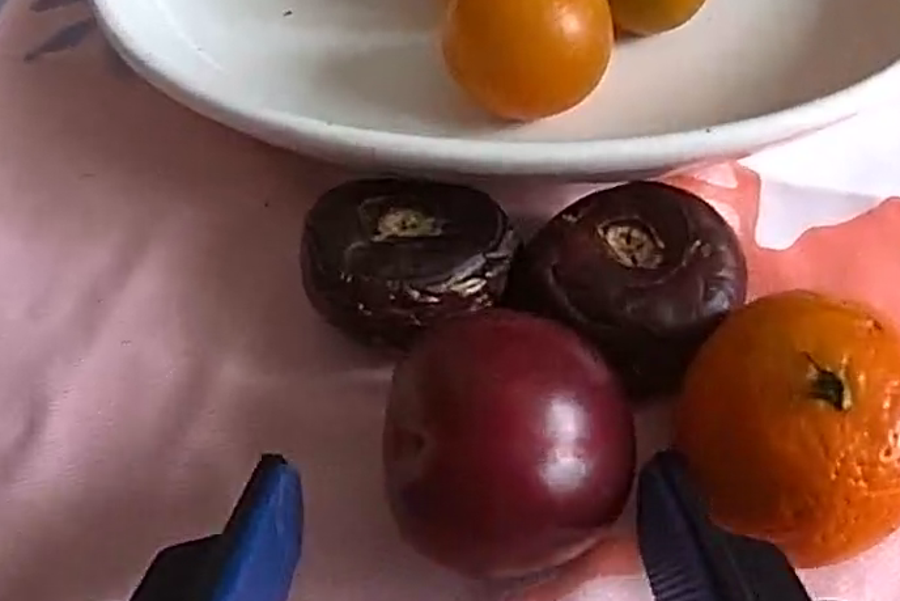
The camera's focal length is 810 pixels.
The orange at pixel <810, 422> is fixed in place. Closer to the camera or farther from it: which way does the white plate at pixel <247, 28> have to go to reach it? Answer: Closer.
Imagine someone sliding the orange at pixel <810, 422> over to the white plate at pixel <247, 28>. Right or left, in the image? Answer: Left.
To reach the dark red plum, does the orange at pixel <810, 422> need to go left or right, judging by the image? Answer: Left.
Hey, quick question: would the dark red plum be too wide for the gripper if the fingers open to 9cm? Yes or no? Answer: No.
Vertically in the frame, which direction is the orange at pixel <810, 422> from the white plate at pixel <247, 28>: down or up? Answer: Down.
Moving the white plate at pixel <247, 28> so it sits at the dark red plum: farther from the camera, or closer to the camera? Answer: Closer.
